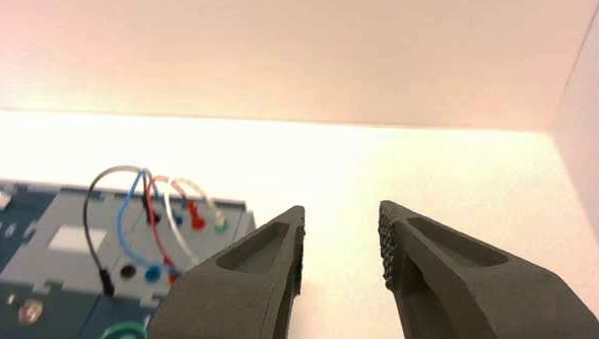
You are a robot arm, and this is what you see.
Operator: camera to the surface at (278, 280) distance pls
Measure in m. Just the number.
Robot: 0.086
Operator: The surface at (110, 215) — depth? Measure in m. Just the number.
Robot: 0.434
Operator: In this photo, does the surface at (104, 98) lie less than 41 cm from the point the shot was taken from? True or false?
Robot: false
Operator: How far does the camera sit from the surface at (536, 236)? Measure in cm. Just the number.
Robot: 48.0
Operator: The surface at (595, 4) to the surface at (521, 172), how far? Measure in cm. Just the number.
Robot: 21.4
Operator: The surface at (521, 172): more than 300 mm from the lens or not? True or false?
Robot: true
